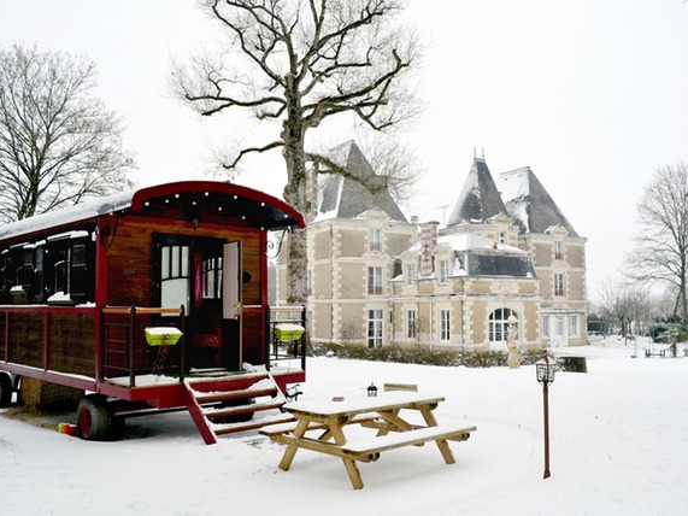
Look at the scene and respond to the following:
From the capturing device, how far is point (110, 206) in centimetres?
852

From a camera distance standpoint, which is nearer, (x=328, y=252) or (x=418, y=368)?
(x=418, y=368)

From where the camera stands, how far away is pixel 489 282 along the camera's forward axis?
31070 millimetres

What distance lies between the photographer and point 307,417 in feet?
20.6

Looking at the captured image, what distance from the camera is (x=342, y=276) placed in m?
36.7

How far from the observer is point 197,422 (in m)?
8.25

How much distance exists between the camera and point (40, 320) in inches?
415

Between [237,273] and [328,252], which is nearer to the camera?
[237,273]

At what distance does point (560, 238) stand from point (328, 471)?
39492 millimetres

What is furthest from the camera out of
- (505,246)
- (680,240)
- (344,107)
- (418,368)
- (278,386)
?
(680,240)

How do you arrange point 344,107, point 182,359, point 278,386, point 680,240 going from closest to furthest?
point 182,359, point 278,386, point 344,107, point 680,240

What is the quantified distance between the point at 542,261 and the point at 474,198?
21.7 ft

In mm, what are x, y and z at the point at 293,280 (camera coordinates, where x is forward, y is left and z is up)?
(19130, 1518, -668)

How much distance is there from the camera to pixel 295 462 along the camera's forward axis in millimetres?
7027

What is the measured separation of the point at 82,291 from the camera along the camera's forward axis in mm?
9245

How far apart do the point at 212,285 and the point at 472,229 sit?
30614mm

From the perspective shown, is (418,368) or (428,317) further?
(428,317)

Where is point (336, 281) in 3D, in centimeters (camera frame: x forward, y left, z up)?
(3650, 41, -134)

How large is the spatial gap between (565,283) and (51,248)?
126ft

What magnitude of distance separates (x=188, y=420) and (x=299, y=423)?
14.7ft

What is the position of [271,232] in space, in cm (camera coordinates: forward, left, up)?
(1122, 127, 46)

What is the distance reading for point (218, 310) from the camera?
10.4 meters

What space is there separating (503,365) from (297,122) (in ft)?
31.5
